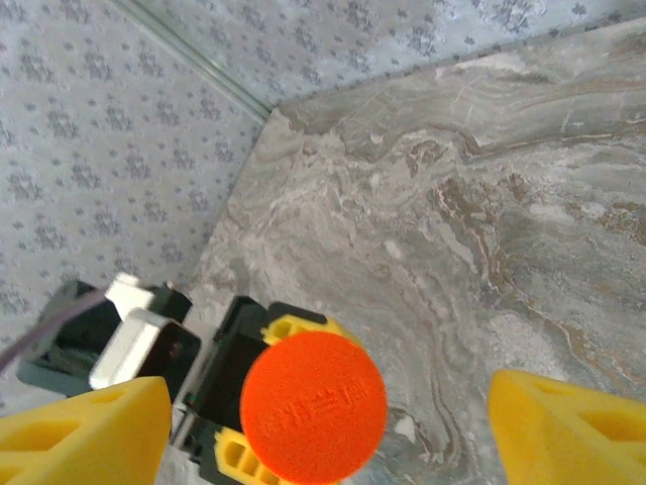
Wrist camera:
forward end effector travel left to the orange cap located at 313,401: 29 mm.
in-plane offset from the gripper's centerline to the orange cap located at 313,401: Left by 5 mm and down by 34 mm.
